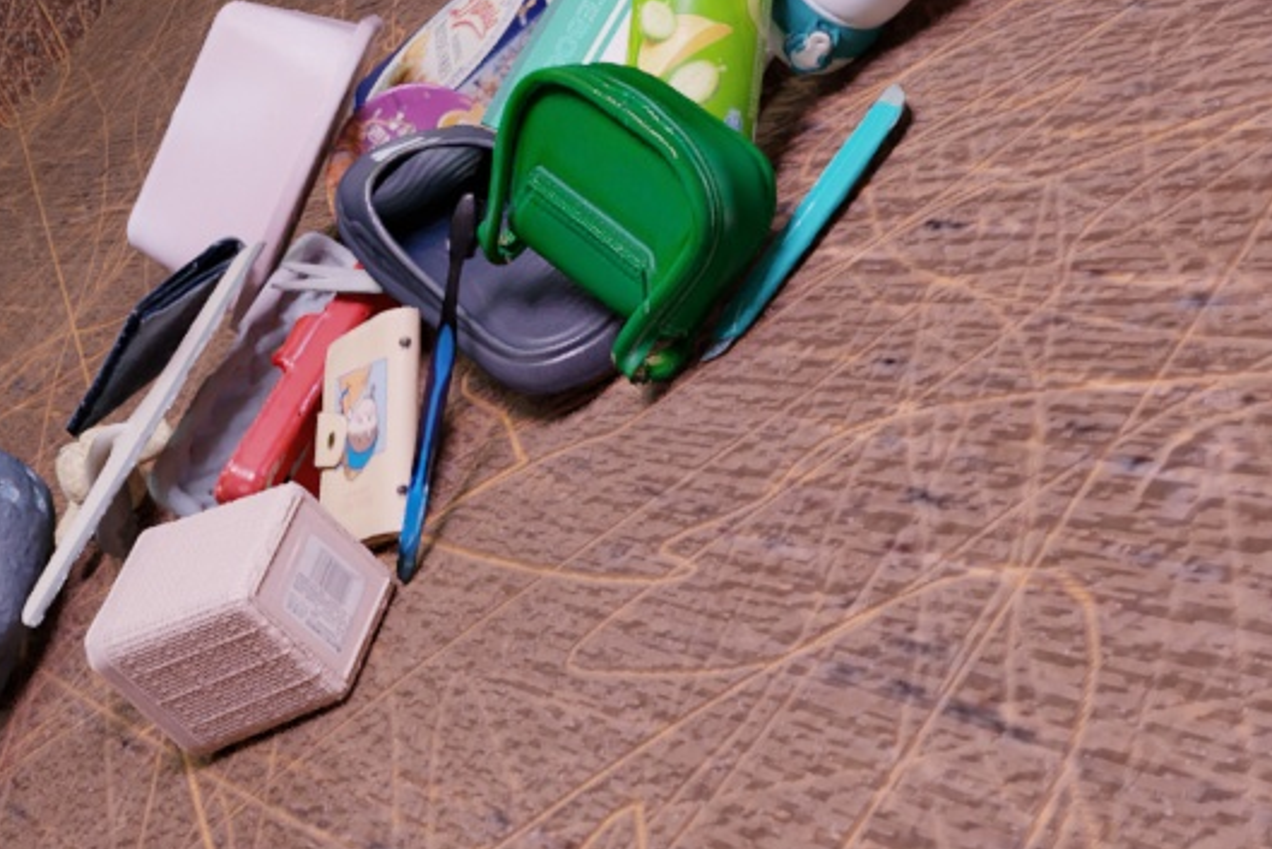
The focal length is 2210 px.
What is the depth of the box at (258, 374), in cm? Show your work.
Opposite edges: (347, 248), (155, 504)
True size ≈ 18.0 cm
Size in the image = √((347 − 155)² + (504 − 248)²) = 320 px
Distance from the camera = focal length × true size ÷ size in the image = 2210 × 18.0 ÷ 320 = 124.3 cm
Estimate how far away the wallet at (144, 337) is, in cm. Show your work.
Opposite edges: (240, 241), (70, 434)
True size ≈ 14.4 cm
Size in the image = √((240 − 70)² + (434 − 241)²) = 257 px
Distance from the camera = focal length × true size ÷ size in the image = 2210 × 14.4 ÷ 257 = 123.8 cm
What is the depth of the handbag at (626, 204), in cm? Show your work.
Opposite edges: (510, 96), (755, 260)
True size ≈ 13.4 cm
Size in the image = √((755 − 510)² + (260 − 96)²) = 295 px
Distance from the camera = focal length × true size ÷ size in the image = 2210 × 13.4 ÷ 295 = 100.4 cm
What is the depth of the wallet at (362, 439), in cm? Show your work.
Opposite edges: (396, 308), (366, 544)
True size ≈ 12.1 cm
Size in the image = √((396 − 366)² + (544 − 308)²) = 238 px
Distance from the camera = focal length × true size ÷ size in the image = 2210 × 12.1 ÷ 238 = 112.4 cm
